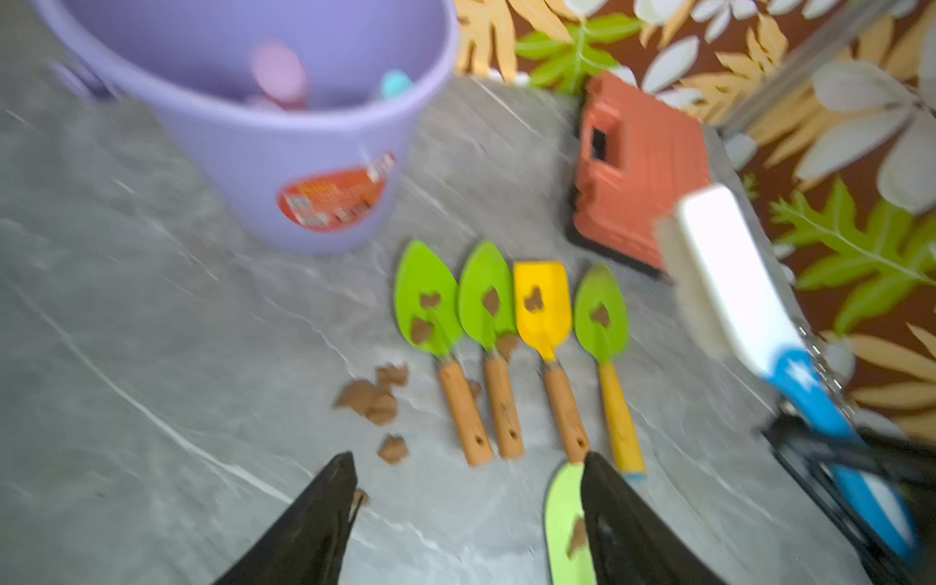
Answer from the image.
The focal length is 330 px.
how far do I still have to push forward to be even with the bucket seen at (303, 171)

Approx. 141 mm

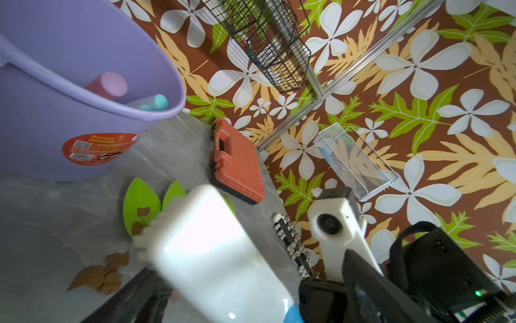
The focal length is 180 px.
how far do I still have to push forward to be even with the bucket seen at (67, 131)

Approx. 116 mm

